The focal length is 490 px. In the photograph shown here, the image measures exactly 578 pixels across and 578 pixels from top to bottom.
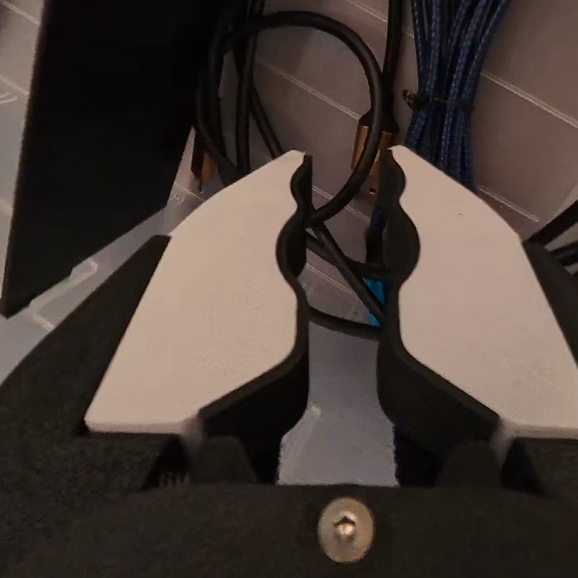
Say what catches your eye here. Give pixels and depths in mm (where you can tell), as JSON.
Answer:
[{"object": "gold plug", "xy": [359, 144], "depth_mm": 164}, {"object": "thin black cable", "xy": [336, 205]}]

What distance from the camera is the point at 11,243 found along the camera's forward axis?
0.470 feet

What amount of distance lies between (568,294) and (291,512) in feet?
0.18

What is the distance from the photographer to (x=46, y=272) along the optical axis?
16.4 centimetres

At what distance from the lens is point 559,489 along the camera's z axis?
59 mm

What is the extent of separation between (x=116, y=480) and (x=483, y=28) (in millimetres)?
129

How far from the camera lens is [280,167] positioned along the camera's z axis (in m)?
0.11

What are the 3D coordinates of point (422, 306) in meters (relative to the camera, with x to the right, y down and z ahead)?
(0.022, 0.002, 0.080)

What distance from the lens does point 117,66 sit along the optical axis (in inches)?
5.09

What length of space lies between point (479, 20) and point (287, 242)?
83 millimetres

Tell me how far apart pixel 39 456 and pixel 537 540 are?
0.187 ft

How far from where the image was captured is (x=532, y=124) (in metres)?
0.14

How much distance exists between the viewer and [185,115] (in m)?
0.18

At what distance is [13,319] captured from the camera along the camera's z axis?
164mm

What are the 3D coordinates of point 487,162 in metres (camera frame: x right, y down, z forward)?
(0.068, -0.043, 0.153)
